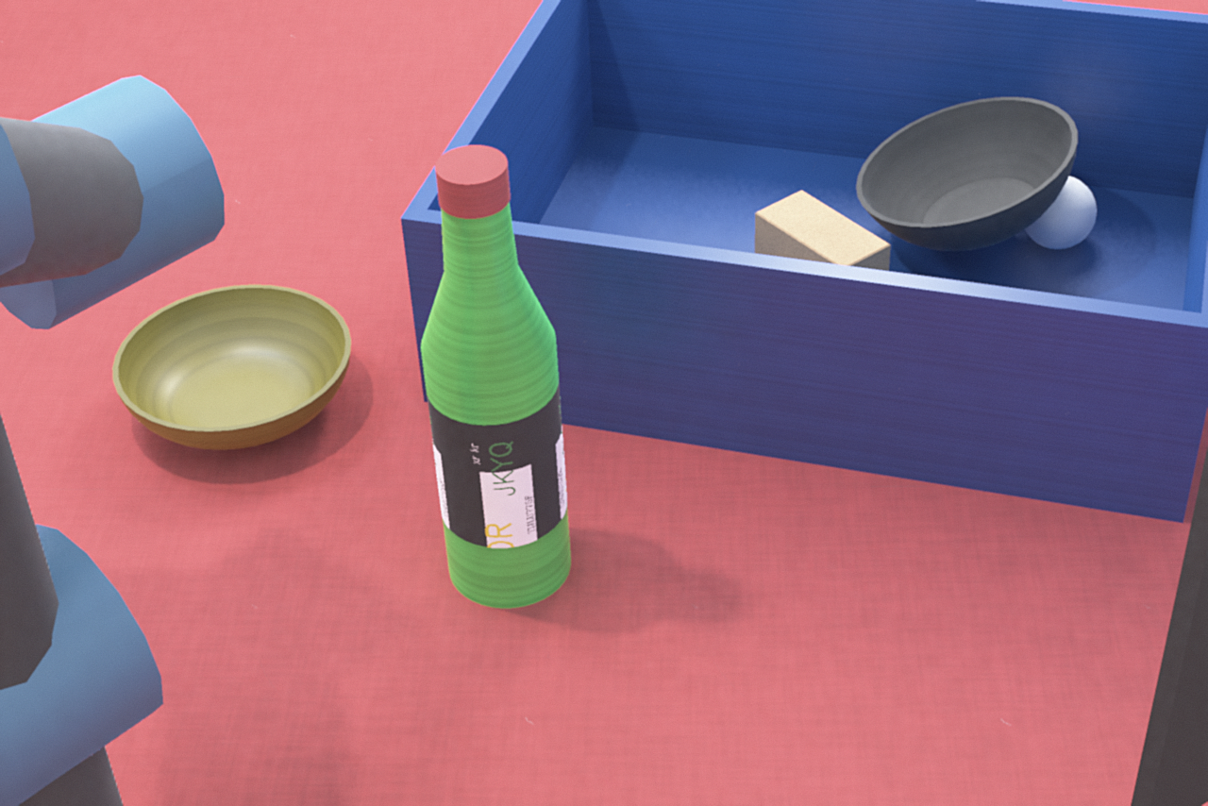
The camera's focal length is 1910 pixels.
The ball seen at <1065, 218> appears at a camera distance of 109.1 cm.
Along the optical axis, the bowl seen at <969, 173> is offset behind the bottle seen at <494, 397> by 30.0 cm.
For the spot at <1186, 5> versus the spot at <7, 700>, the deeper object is the spot at <1186, 5>.
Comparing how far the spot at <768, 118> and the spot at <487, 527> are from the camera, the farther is the spot at <768, 118>.
